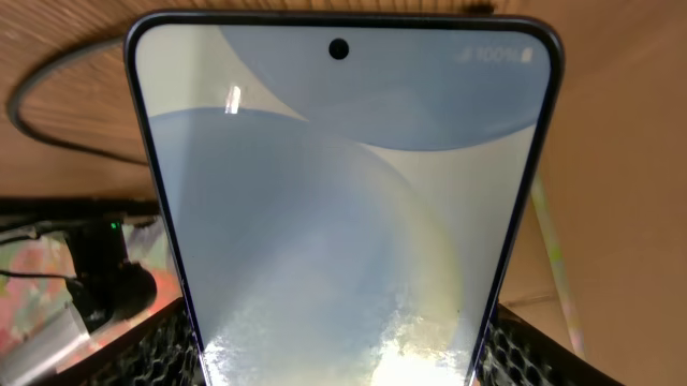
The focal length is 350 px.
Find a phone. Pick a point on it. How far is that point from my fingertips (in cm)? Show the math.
Where the fingertips would meet: pixel (340, 317), depth ≈ 9.5 cm
Phone: pixel (345, 129), depth ≈ 6.6 cm
Forward = object depth - fingertip depth = 6.6 - 9.5 = -2.9 cm
Right of the fingertips ≈ 0.1 cm
Down from the fingertips ≈ -4.6 cm
Straight-line distance = sqrt(forward^2 + right^2 + down^2) = sqrt((-2.9)^2 + 0.1^2 + (-4.6)^2) = 5.4 cm
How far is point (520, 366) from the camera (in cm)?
7.3
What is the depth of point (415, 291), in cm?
8.2
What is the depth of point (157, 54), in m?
0.060
